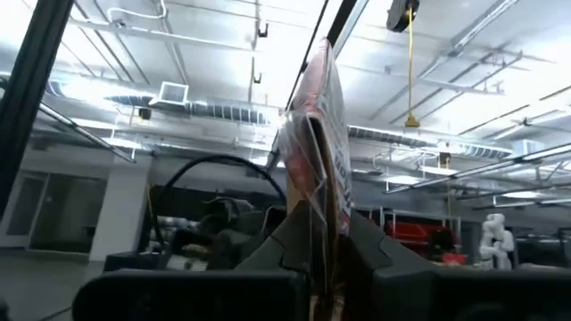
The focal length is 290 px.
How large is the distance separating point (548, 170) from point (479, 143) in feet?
5.217

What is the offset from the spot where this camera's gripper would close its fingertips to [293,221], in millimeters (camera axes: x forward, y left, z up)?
(-28, 9, 2)

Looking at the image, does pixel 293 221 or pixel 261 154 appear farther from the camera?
pixel 261 154

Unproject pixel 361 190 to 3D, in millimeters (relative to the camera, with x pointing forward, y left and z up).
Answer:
(4884, -1269, -487)

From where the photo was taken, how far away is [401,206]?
4.892 meters

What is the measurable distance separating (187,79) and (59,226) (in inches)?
129.88

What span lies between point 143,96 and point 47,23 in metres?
3.723

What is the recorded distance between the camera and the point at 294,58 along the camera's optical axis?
10.259 feet

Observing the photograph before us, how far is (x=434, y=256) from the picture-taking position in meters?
3.843

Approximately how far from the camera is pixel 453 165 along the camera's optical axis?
15.769 feet

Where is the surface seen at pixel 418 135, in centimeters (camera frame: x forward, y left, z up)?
(413.3, -190.3, 37.2)

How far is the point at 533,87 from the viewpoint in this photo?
320.0cm

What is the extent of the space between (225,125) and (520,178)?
5.002m

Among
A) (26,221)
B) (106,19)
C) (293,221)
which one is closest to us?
(293,221)

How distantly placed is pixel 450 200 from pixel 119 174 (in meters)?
5.763

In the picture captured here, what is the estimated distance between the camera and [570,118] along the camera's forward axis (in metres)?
3.601

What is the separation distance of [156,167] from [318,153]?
215.84 inches

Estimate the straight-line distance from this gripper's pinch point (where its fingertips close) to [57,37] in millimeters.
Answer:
572

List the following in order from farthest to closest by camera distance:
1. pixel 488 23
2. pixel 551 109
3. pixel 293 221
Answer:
pixel 551 109 → pixel 488 23 → pixel 293 221

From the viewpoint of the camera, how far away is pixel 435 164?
4.863 metres

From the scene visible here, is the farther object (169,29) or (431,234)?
(431,234)

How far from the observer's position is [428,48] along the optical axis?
9.297 feet

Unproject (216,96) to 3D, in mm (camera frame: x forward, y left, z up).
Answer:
(3917, 966, 887)

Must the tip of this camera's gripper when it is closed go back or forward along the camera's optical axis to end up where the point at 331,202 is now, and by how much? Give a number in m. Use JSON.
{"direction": "back", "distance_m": 0.035}

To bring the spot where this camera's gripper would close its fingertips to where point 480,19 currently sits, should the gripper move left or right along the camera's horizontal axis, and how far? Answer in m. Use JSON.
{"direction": "right", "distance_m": 1.657}

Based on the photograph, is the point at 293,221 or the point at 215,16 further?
the point at 215,16

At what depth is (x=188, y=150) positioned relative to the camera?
489.4 centimetres
